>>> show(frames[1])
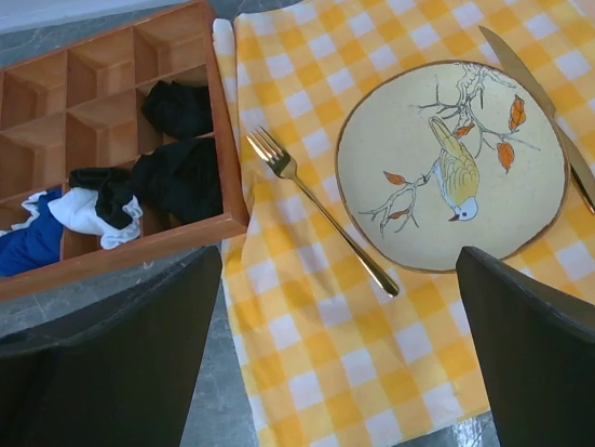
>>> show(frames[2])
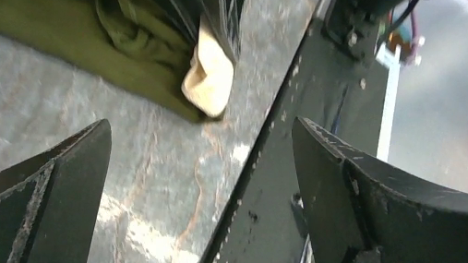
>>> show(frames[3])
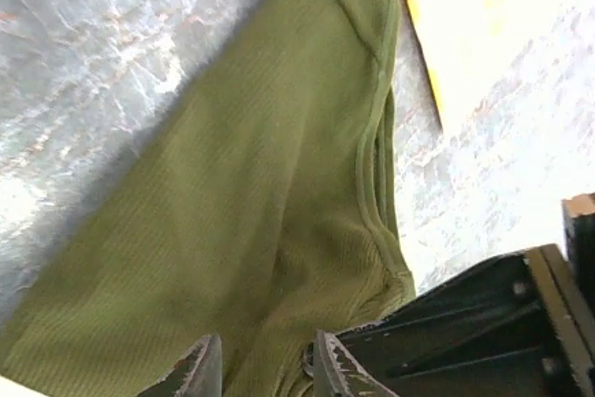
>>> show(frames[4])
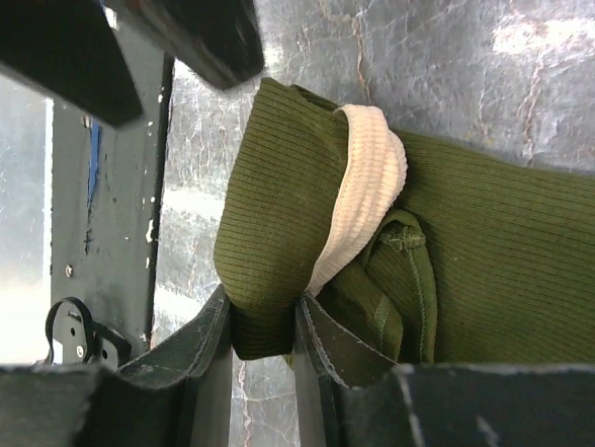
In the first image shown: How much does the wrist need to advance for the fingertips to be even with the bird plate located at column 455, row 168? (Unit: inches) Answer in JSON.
{"result_in": 7.3}

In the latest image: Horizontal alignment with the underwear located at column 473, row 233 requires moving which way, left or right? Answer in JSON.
{"result": "right"}

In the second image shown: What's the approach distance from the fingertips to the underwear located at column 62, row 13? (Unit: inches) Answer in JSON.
{"result_in": 4.6}

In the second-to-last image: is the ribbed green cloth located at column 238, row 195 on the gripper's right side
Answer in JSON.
{"result": false}

